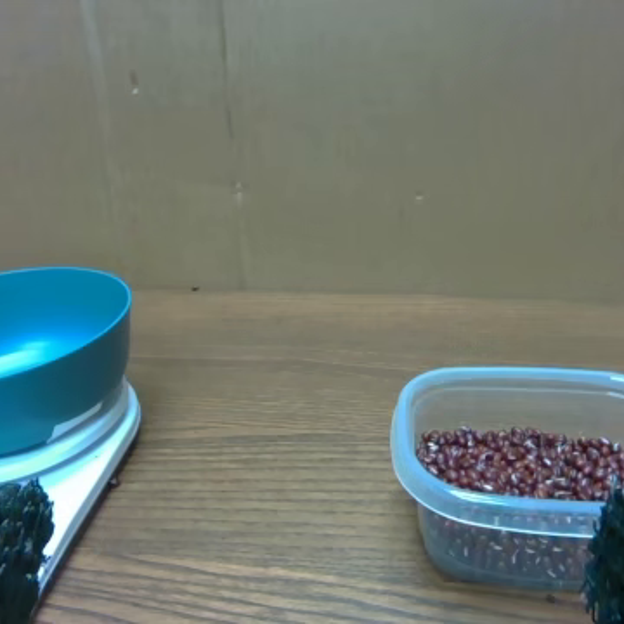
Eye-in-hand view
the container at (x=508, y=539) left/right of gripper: Right
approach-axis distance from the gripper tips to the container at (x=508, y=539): 4.6 inches
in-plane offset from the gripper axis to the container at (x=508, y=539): Right by 3.2 inches, then down by 5.1 inches
